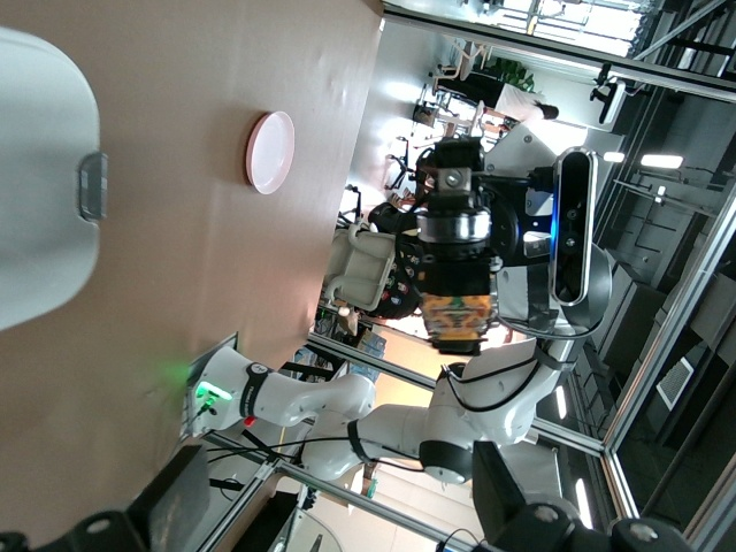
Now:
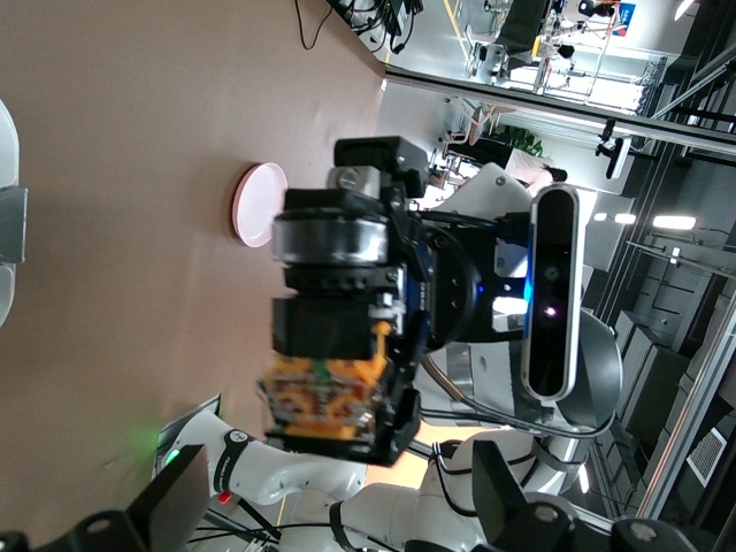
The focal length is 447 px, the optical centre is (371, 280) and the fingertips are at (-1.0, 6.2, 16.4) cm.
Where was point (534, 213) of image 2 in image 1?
[559, 169]
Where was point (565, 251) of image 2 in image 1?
[581, 198]
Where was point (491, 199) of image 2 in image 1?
[522, 155]
